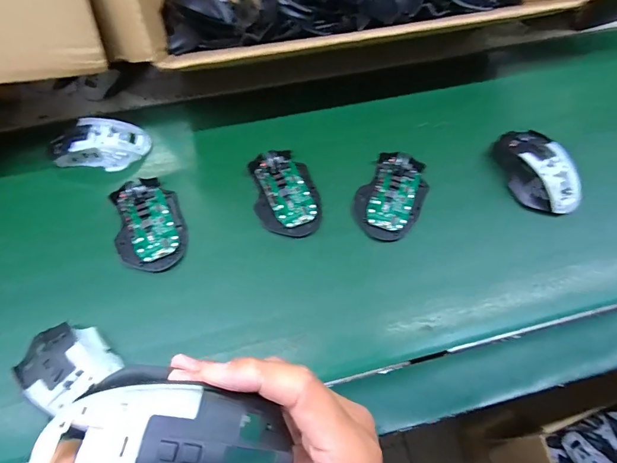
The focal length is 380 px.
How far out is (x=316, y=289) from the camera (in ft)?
1.387

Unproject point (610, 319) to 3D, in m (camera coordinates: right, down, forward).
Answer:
(0.308, 0.089, 0.386)

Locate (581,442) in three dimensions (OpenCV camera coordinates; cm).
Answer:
(52.0, 40.2, 72.0)

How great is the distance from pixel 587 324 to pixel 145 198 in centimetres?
49.0

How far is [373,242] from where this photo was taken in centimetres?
42.8

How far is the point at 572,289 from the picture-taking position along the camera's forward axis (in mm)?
407

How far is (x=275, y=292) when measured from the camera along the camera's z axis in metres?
0.424

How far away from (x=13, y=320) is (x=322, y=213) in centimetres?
33.8

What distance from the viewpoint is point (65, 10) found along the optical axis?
38.5cm

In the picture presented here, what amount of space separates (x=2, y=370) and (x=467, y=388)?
447 millimetres

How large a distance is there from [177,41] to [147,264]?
295 millimetres

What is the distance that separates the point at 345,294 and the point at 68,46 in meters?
0.391

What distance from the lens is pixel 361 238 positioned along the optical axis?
42.9 cm

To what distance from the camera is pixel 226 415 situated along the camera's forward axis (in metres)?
0.169

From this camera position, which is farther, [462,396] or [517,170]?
[517,170]

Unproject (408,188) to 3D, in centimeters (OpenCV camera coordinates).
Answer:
(11.9, -5.1, 45.0)

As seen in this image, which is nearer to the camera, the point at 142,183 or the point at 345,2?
the point at 142,183

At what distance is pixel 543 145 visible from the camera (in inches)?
17.72

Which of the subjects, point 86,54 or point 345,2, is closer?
point 86,54

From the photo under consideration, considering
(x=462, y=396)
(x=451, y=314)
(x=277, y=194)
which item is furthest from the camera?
(x=277, y=194)

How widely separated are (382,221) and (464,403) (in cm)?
19.6

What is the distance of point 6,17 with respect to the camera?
0.356 m

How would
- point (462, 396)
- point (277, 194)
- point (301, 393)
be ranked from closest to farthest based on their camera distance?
1. point (301, 393)
2. point (462, 396)
3. point (277, 194)
